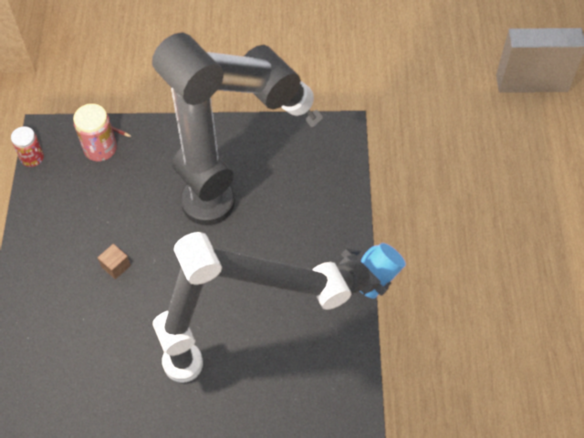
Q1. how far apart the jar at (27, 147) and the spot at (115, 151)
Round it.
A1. Roughly 0.2m

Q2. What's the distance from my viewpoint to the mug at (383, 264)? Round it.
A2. Roughly 2.1m

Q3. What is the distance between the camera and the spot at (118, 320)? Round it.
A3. Roughly 2.2m

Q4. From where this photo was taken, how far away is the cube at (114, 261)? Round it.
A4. Roughly 2.2m

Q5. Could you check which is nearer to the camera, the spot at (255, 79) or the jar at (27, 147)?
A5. The spot at (255, 79)

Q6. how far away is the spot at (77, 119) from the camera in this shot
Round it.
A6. Roughly 2.3m

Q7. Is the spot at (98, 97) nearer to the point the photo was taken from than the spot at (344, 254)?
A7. No

